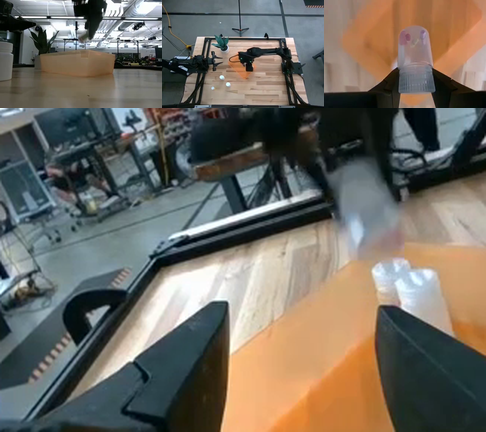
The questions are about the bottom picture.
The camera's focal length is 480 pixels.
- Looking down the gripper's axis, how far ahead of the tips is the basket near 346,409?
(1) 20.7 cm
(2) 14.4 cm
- (1) 20.7 cm
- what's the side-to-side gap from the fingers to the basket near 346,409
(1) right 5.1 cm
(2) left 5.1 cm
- (1) right 5.1 cm
